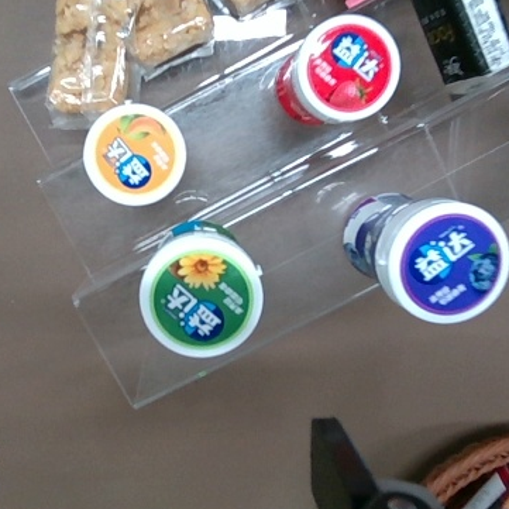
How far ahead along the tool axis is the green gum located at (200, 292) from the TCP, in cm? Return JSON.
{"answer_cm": 8.4}
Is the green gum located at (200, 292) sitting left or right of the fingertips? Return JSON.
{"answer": "right"}
